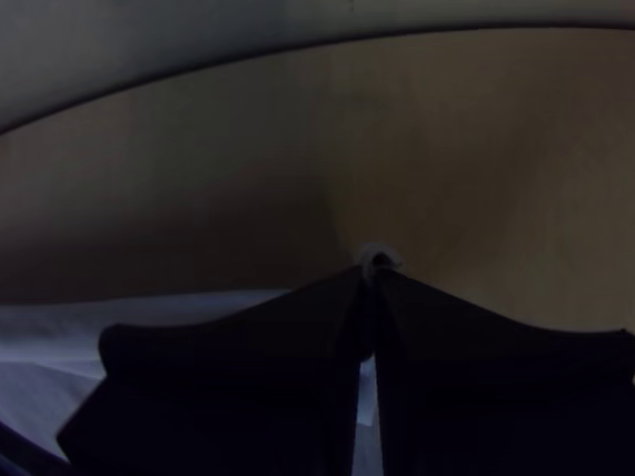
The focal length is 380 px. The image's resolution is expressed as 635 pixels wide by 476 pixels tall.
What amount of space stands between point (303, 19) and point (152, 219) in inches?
5.68

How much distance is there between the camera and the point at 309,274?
0.19 metres

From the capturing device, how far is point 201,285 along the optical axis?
0.640ft

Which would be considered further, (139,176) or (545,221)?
(139,176)

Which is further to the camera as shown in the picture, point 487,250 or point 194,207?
point 194,207

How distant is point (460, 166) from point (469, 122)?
0.03 metres

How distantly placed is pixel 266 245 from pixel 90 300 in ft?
0.40

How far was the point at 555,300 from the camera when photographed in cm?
16.9

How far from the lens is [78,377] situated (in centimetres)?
17.8

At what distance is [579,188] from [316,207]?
5.70 inches

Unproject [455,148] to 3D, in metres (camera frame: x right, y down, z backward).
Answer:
(0.071, -0.046, -0.186)

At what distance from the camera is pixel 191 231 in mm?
199

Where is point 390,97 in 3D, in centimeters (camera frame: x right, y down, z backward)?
(3.9, -7.6, -19.4)

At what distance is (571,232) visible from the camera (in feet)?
0.56

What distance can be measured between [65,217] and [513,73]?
0.969 ft

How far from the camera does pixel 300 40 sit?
0.21m

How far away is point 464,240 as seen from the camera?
0.18m

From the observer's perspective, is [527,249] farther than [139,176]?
No

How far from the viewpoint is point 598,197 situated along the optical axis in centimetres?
17.0

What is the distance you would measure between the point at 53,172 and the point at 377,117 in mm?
222

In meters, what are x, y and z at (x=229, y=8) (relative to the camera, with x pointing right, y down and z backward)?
(-0.053, -0.124, -0.181)
